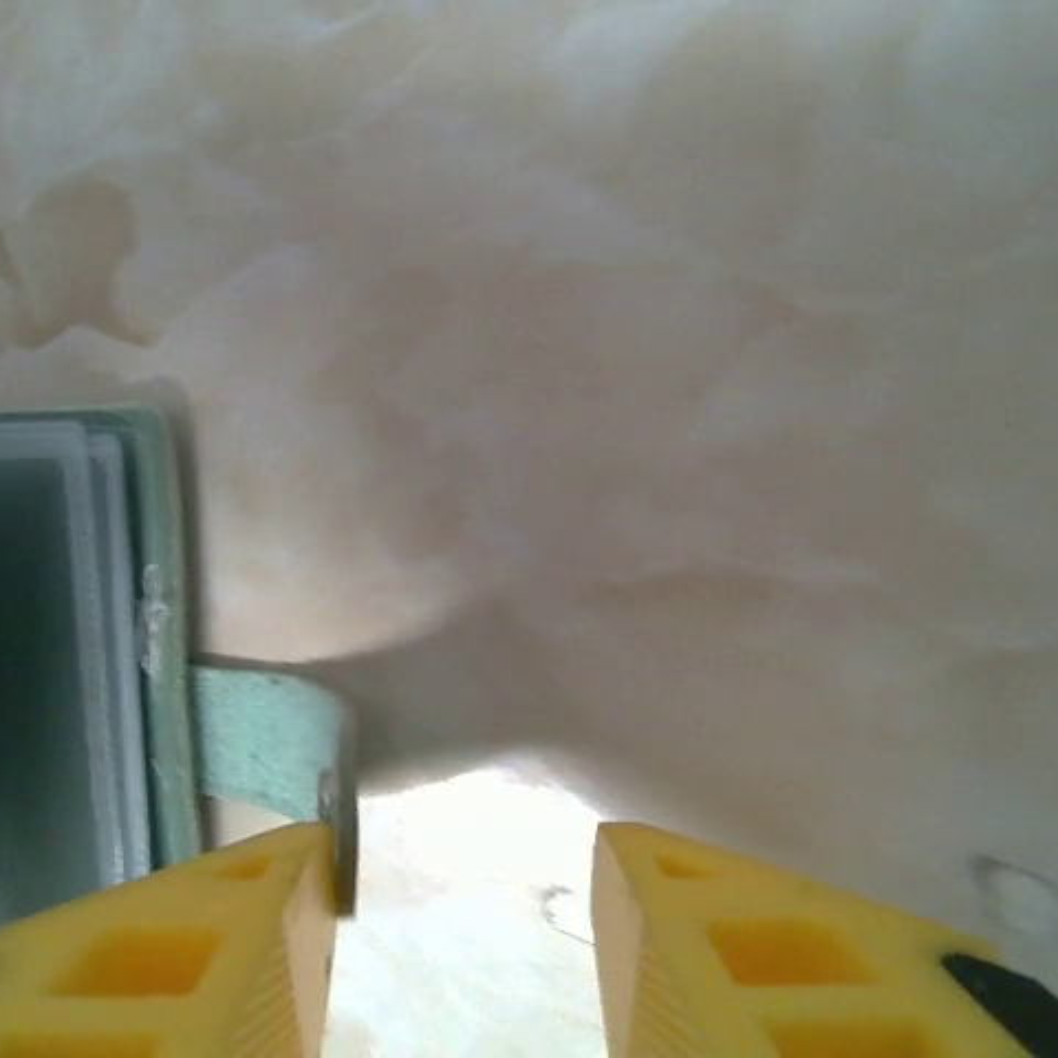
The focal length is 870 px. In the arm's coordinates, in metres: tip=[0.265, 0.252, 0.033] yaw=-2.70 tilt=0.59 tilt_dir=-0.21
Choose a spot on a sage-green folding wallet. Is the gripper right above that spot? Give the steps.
Sage-green folding wallet: pixel (14, 739)
Going straight down, the gripper lands at: (546, 791)
Offset right in the image ~ -0.084 m
Offset up in the image ~ -0.001 m
Image right, in the arm's axes = (cos(yaw), sin(yaw)) = (cos(-2.70), sin(-2.70)) = (-0.904, -0.427)
Image up, in the arm's axes = (-sin(yaw), cos(yaw)) = (0.427, -0.904)
Move = offset right * image right + offset up * image up = -0.084 * (-0.904, -0.427) + (-0.001) * (0.427, -0.904) = (0.076, 0.037) m
Goal = tip + move = (0.265, 0.252) + (0.076, 0.037) = (0.341, 0.289) m
Distance to move = sqrt(0.076**2 + 0.037**2) = 0.085 m
Lined up (within 0.02 m)? 0.085 >= 0.02, so no
